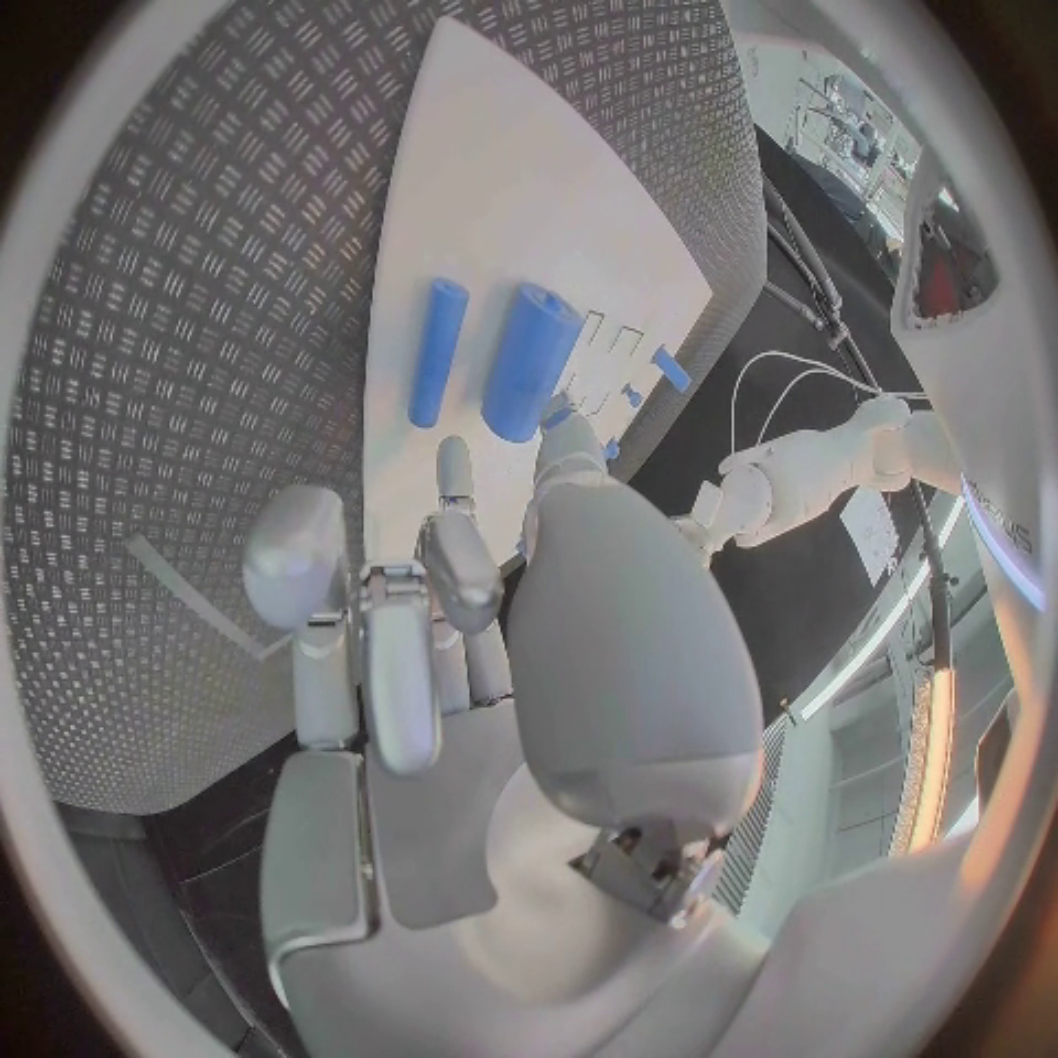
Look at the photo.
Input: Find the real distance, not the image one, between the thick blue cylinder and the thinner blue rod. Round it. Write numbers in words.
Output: five centimetres
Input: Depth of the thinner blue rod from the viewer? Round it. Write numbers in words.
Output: ten centimetres
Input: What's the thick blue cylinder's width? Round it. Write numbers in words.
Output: three centimetres
